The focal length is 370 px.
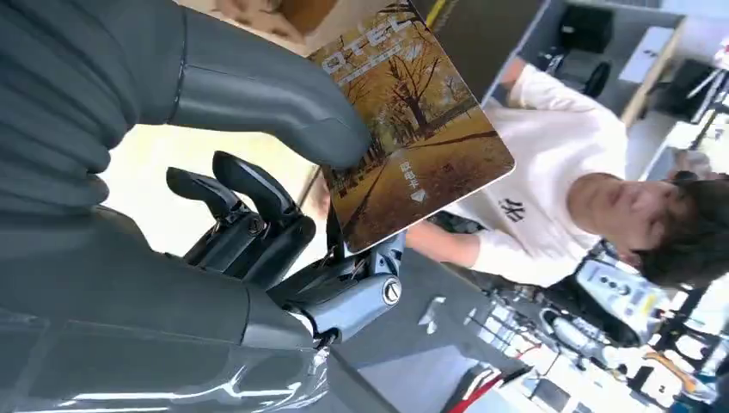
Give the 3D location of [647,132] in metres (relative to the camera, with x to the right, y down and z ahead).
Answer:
(2.018, -0.546, 2.630)

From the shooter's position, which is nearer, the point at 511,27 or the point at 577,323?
the point at 511,27

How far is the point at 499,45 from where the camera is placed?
343 mm

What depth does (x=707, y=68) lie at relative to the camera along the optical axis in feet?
8.25

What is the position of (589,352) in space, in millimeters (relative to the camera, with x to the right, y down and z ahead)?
(1046, 668, 1721)

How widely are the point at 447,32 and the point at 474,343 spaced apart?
3434 mm

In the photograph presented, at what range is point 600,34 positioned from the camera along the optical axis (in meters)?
2.72

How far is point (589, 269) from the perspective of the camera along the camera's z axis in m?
1.84

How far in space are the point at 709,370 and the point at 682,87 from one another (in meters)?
1.98

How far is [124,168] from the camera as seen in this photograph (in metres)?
0.37

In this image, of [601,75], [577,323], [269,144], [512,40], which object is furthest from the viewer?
[601,75]

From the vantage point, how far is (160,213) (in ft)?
1.40

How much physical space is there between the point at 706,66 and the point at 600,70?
2.172 feet

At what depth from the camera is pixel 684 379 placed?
159.7 cm

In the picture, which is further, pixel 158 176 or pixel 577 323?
pixel 577 323

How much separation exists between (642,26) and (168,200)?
328.2cm

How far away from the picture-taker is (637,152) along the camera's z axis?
263.4 cm
